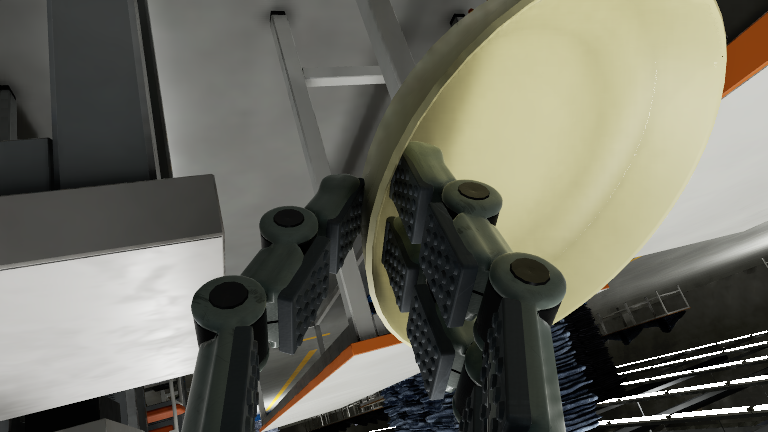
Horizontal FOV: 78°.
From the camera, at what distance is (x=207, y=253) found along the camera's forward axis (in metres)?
0.221

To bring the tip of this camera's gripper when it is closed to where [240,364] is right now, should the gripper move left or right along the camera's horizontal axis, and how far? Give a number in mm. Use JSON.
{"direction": "left", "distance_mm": 23}

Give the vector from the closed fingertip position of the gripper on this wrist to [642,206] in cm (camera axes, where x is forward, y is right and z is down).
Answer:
(6.6, 11.7, -0.4)

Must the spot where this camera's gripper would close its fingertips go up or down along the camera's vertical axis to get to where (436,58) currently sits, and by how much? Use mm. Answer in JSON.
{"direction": "up", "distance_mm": 42}

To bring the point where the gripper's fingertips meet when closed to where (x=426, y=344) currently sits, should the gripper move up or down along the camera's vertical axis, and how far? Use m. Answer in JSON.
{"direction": "down", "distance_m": 0.032}

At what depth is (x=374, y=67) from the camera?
1064mm

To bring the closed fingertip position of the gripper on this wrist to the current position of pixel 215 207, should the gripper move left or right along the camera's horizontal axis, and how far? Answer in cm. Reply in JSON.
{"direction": "left", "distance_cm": 7.3}

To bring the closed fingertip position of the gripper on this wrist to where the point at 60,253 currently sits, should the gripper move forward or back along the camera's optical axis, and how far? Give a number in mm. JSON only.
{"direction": "forward", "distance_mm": 42}

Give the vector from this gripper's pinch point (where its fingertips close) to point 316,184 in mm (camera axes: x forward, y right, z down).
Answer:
(747, -123, -59)

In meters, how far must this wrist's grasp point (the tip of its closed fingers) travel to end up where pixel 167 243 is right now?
0.105

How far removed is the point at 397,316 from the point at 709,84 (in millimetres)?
141

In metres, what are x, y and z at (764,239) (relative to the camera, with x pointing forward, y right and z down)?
(9.422, 7.481, 0.462)

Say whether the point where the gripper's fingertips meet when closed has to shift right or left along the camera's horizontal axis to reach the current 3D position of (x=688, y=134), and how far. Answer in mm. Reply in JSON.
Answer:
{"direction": "right", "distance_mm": 124}

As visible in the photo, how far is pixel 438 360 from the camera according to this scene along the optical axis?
11.1cm

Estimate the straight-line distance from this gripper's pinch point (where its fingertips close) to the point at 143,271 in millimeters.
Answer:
132

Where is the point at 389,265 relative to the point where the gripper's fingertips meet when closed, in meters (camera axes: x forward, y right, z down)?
(0.006, 0.004, 0.016)

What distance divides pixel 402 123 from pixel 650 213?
0.471 feet

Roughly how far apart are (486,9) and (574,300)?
0.142 m

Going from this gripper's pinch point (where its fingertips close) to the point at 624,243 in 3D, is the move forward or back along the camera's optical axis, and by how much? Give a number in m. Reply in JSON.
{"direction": "forward", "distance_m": 0.070}

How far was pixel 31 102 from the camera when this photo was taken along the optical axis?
1.090 meters
